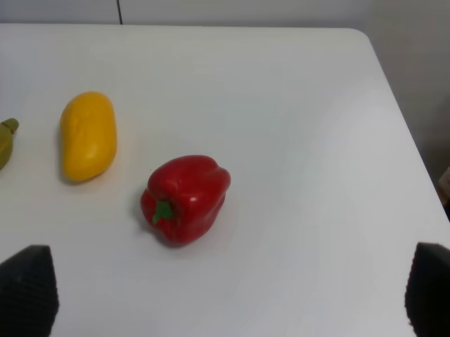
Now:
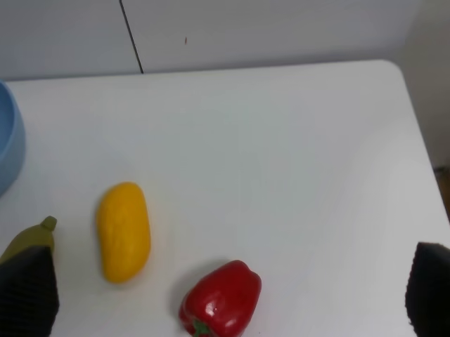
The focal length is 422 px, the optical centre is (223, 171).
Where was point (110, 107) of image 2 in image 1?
[87, 47]
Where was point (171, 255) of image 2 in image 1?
[137, 164]
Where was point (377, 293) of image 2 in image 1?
[347, 203]
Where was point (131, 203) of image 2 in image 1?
[100, 106]
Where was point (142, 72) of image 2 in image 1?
[121, 23]
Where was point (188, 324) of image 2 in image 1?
[150, 209]
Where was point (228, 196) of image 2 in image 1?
[200, 120]
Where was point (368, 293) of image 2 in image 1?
[338, 203]
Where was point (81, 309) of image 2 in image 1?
[32, 205]
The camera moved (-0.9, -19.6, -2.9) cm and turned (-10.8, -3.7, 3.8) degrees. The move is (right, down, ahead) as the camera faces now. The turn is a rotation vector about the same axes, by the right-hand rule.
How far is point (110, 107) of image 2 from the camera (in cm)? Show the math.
Match in image 1: (87, 47)
Lens distortion: small
Without the rotation = (87, 47) rotated by (10.8, 3.7, -3.8) degrees = (97, -33)
Disparity in y = -33 - 107 = -140 px
Pixels from centre = -33 - 171 = -204 px
Depth = (focal length · move down - pixels from centre · move ahead) / disparity = (422 · (-19.6) - (-204) · (-2.9)) / (-140) = (-8271.2 - 591.6) / (-140) = -8862.8 / (-140) = 63.3 cm
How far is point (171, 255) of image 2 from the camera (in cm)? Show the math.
Match in image 1: (137, 164)
Lens distortion: small
Without the rotation = (137, 164) rotated by (10.8, 3.7, -3.8) degrees = (161, 89)
Disparity in y = 89 - 255 = -166 px
Pixels from centre = 89 - 171 = -82 px
Depth = (focal length · move down - pixels from centre · move ahead) / disparity = (422 · (-19.6) - (-82) · (-2.9)) / (-166) = (-8271.2 - 237.8) / (-166) = -8509 / (-166) = 51.3 cm
